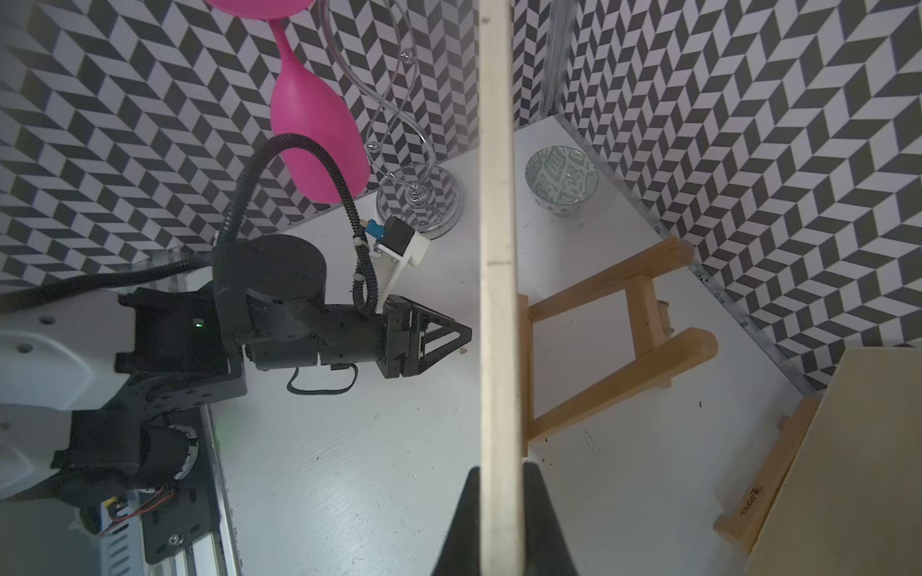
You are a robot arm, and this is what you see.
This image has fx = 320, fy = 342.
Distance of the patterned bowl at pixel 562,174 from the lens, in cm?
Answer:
About 58.2 cm.
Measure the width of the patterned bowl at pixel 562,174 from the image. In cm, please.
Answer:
About 12.2 cm.
